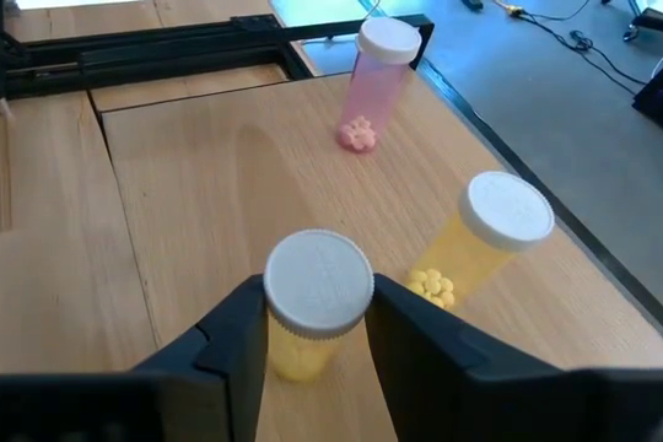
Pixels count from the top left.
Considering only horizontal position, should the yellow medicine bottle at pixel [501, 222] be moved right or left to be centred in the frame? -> left
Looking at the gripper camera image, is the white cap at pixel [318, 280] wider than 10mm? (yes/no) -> yes
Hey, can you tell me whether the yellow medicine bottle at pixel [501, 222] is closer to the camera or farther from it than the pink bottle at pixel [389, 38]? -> closer
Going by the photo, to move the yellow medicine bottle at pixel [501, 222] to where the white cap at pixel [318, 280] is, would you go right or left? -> left
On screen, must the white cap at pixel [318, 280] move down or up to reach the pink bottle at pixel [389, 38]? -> up
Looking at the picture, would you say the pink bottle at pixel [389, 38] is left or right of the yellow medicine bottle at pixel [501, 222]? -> left
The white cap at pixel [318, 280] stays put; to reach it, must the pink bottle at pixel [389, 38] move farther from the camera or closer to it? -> closer
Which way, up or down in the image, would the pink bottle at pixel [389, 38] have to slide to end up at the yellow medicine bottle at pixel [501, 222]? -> down
